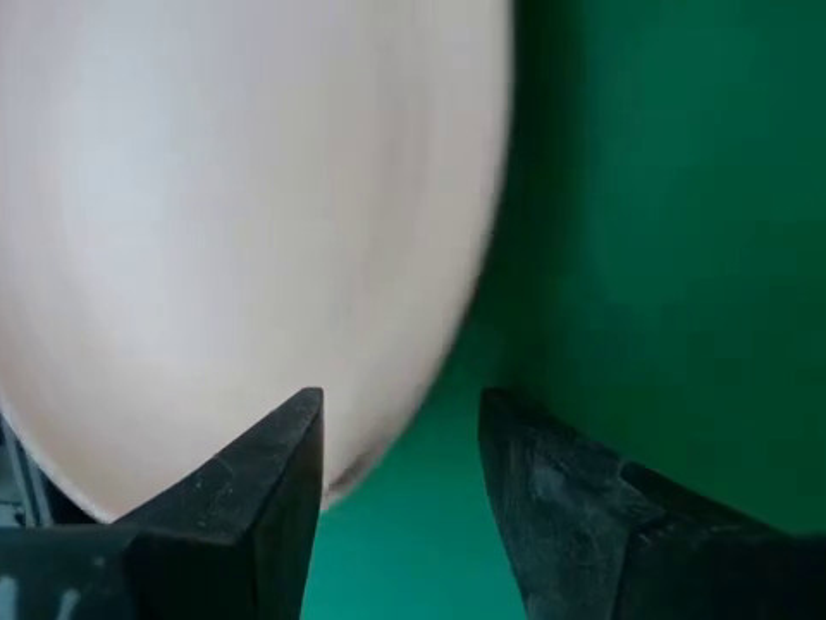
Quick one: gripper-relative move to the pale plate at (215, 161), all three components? Approximately 0.046 metres to the left, 0.044 metres up and 0.046 metres forward.
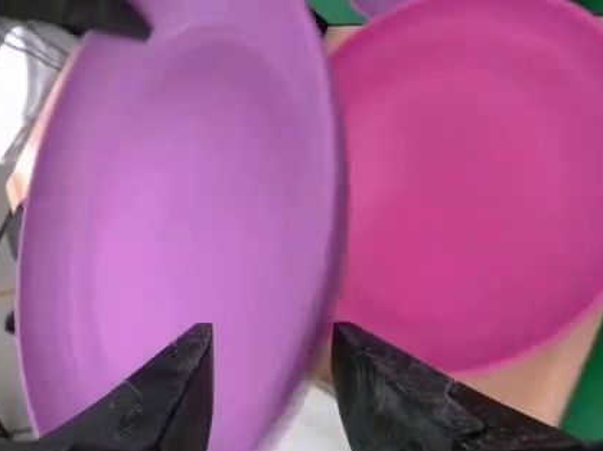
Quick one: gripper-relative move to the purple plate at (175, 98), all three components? Approximately 0.037 metres to the left, 0.054 metres up and 0.107 metres forward.
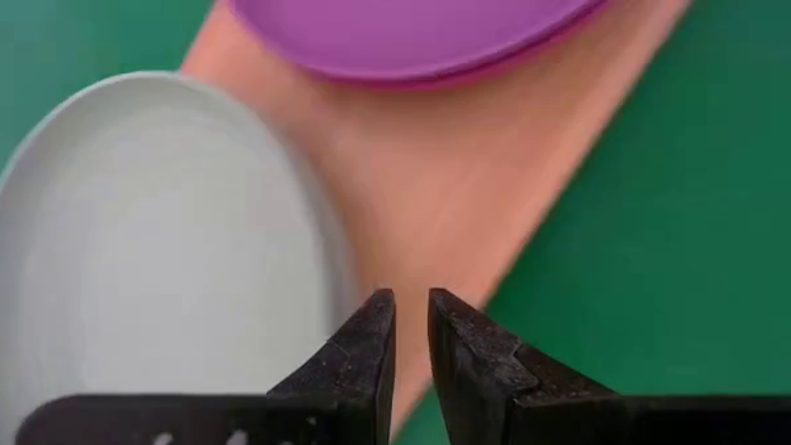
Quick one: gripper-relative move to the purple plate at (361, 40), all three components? Approximately 0.016 metres to the left, 0.073 metres up and 0.087 metres forward.
